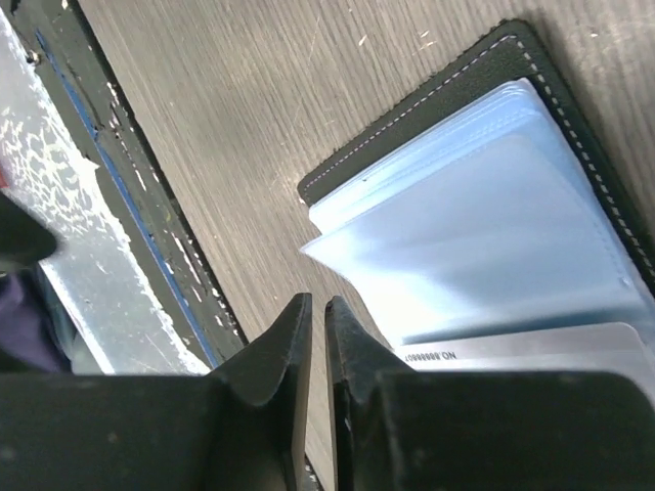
How much is the distance from the spot at (334,155) to the spot at (455,37) in cm?

Approximately 5.6cm

Report the depth value at the spot at (606,182). In cm, please.

Approximately 10.2cm

distance from camera to the spot at (200,291) in cm?

Approximately 30.9cm

